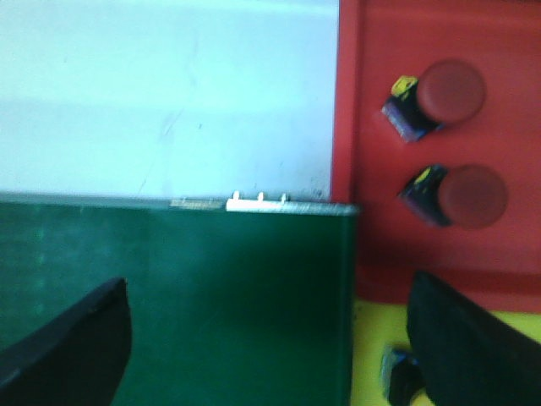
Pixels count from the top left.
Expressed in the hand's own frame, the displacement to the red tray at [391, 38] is 8.7 centimetres to the right, 6.9 centimetres up and 23.4 centimetres forward.
